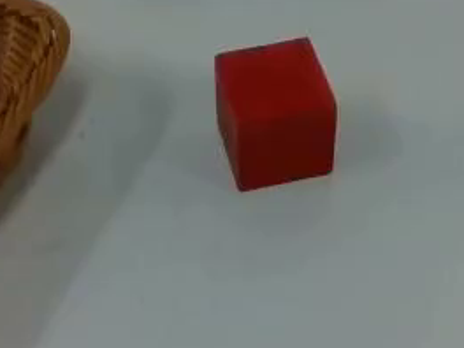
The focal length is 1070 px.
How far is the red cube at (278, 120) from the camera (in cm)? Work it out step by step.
Physical span ≈ 6.6 cm
Edges: (263, 46), (290, 179)
Span in the image = sqrt((290 - 263)^2 + (179 - 46)^2) = 136 px
Depth = focal length * physical span / span in the image = 1070 * 6.6 / 136 = 51.9 cm
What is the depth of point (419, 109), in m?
0.560
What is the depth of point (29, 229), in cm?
51.0
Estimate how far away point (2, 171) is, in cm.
51.5
